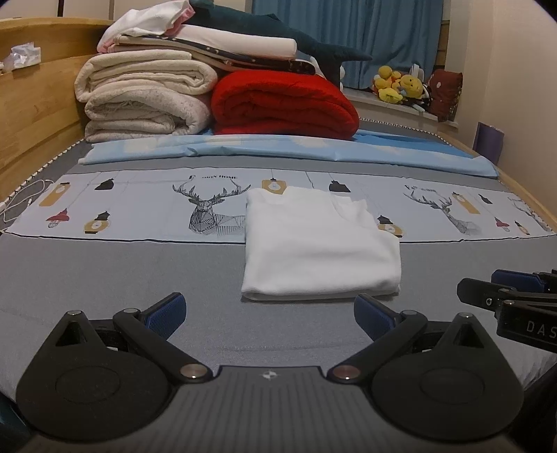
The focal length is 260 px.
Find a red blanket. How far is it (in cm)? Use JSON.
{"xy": [252, 101], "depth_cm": 82.4}
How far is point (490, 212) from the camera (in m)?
0.616
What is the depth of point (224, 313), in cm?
31.9
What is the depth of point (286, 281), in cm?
33.6
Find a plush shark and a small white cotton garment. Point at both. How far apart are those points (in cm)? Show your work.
Plush shark: at (209, 14), depth ~ 76.9 cm
Small white cotton garment: at (314, 244), depth ~ 36.8 cm
Offset in the image plane ~ 97.5 cm
Depth offset = 76.9 - 36.8 = 40.1 cm
Total distance = sqrt(offset in the image plane**2 + depth offset**2) = sqrt(97.5**2 + 40.1**2) = 105.4 cm
